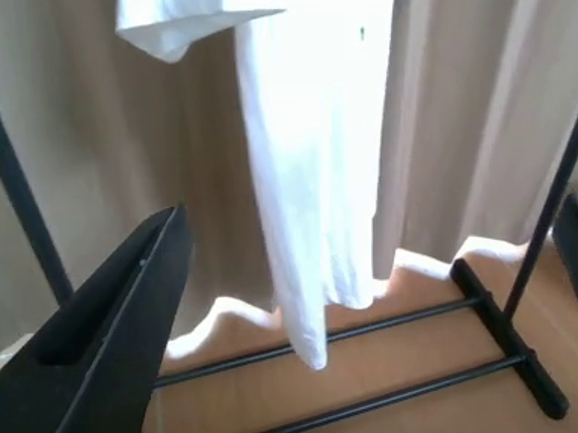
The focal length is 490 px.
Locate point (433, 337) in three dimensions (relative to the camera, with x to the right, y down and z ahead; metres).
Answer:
(0.304, 0.252, 1.007)

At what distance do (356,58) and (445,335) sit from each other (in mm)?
724

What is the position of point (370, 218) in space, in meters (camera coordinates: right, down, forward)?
(0.102, 0.001, 0.610)

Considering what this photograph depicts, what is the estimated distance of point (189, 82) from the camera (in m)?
0.752

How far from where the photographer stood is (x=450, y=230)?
1080 millimetres

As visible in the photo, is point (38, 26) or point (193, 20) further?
point (38, 26)

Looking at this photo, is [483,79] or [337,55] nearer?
[337,55]

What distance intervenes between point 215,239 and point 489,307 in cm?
58.8

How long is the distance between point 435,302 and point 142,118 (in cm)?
71.7

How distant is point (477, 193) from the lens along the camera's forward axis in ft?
3.546

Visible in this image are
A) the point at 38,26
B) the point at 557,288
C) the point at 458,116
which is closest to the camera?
the point at 38,26

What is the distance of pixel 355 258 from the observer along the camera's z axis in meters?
0.624

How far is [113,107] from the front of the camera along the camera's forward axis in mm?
724

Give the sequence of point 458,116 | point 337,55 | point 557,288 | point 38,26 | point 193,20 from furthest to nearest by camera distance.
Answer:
1. point 557,288
2. point 458,116
3. point 38,26
4. point 337,55
5. point 193,20

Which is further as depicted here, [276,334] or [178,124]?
[276,334]

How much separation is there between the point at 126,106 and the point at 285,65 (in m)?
0.429

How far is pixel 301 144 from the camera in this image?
0.414 m

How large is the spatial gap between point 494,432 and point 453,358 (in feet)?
0.538

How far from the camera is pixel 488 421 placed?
0.856 meters

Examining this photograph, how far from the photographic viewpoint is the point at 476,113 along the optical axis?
89.7 cm

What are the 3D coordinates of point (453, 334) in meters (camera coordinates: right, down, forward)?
(0.348, 0.247, 1.011)

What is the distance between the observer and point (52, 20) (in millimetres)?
655

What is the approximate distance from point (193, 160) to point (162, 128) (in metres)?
0.081
